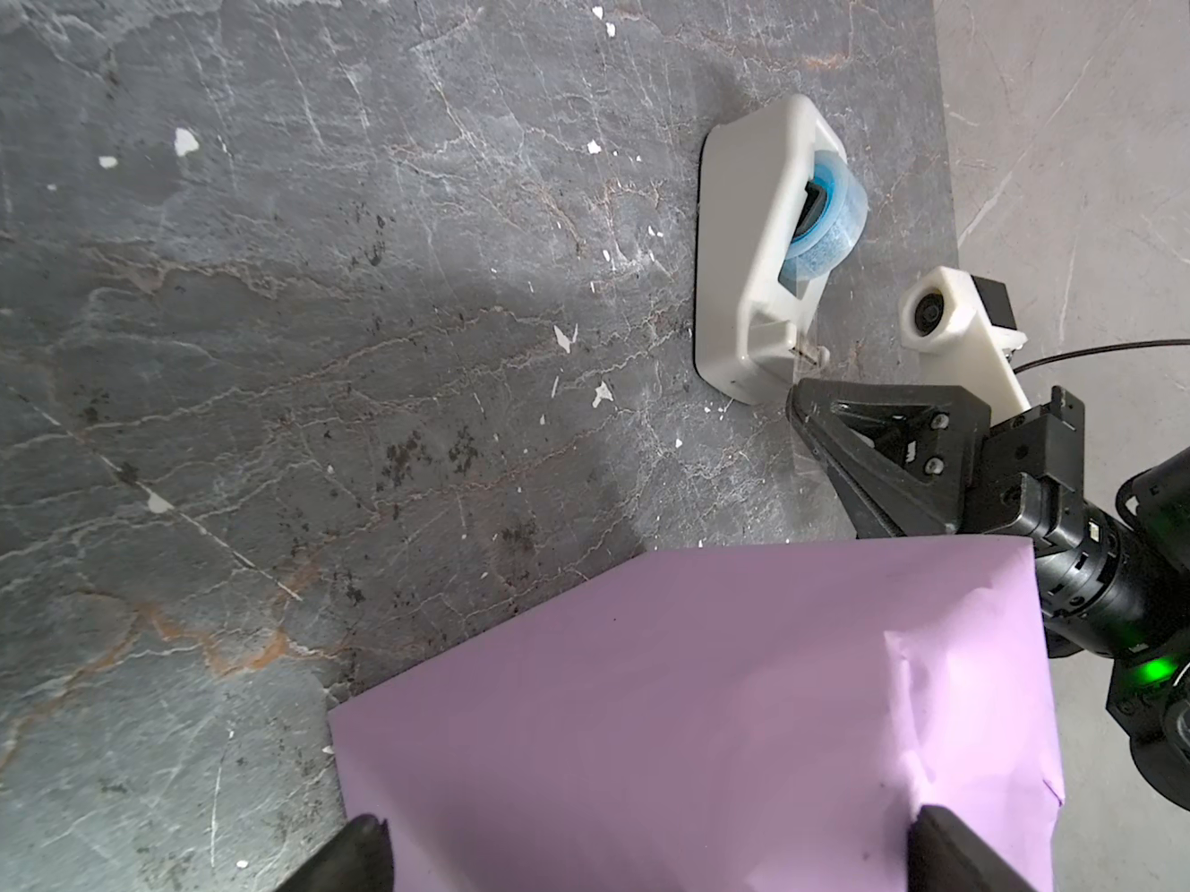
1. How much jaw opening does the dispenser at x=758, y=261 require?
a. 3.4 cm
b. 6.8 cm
b
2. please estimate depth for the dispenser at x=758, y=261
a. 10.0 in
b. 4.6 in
a
